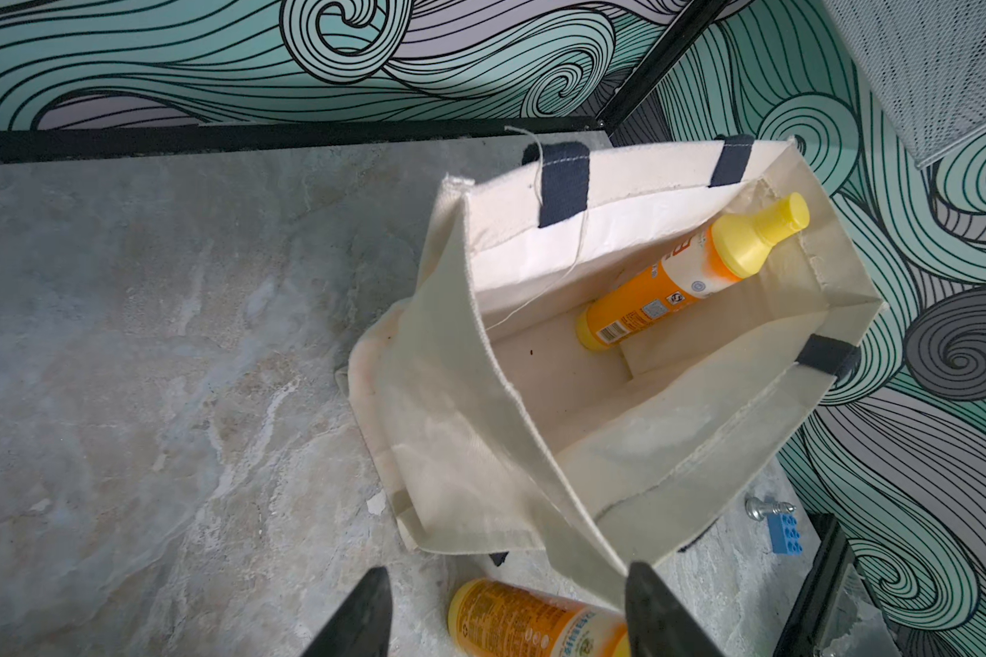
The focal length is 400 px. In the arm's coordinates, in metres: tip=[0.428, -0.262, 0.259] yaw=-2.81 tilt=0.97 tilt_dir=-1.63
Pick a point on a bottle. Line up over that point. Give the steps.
Bottle: at (725, 253)
Spot straight below the gripper: (346, 546)
Error right in the image ~ 0.232 m
Error up in the image ~ 0.205 m
Image right, in the arm's axes = (cos(yaw), sin(yaw)) = (cos(-2.81), sin(-2.81)) = (-0.946, -0.326)
Image up, in the arm's axes = (-sin(yaw), cos(yaw)) = (0.326, -0.946)
Move = error right * image right + error up * image up = 0.232 * (-0.946, -0.326) + 0.205 * (0.326, -0.946) = (-0.153, -0.270) m
Target = tip + move = (0.428, -0.262) + (-0.153, -0.270) = (0.275, -0.532) m
Length of the move = sqrt((-0.153)**2 + (-0.270)**2) = 0.310 m
Already lined up (within 0.02 m)? 0.310 >= 0.02, so no
